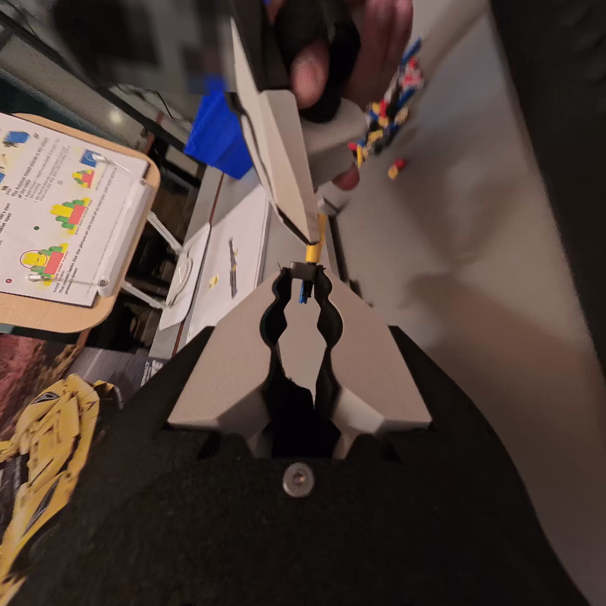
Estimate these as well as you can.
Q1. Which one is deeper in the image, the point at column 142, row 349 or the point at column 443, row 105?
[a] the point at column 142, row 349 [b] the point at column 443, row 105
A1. a

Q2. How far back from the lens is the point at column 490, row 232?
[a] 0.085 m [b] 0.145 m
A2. b

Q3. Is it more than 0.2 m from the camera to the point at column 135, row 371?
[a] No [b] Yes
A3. b

